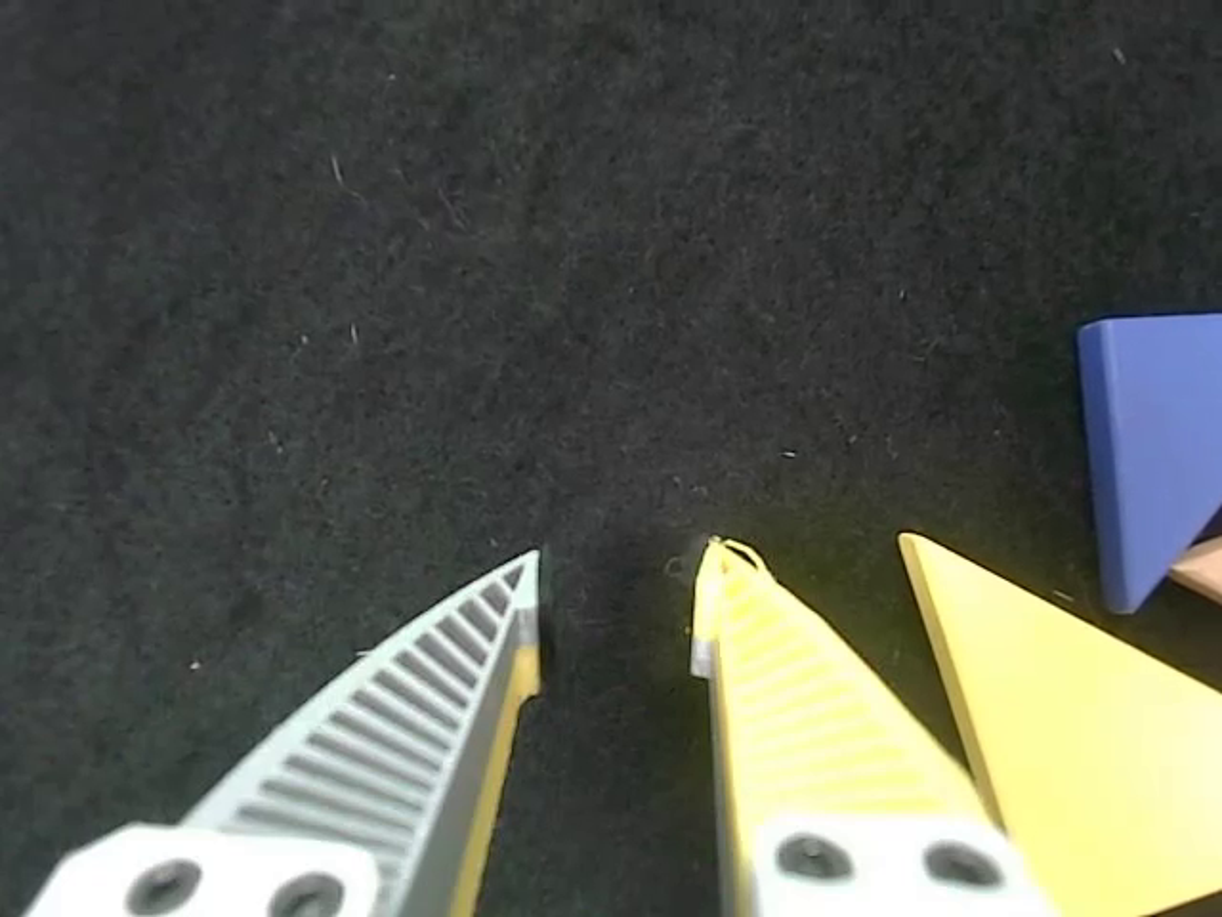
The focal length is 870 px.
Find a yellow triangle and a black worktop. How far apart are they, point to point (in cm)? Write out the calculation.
Yellow triangle: at (1070, 726), depth ≈ 13.6 cm
Black worktop: at (384, 287), depth ≈ 14.4 cm
Difference in the image plane ≈ 13.0 cm
Depth difference = 14.4 − 13.6 = 0.8 cm
Distance = √(difference in the image plane² + depth difference²) = √(13.0² + 0.8²) = 13.0 cm
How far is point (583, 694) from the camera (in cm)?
14.3
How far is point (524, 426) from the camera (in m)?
0.144
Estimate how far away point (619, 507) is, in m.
0.145
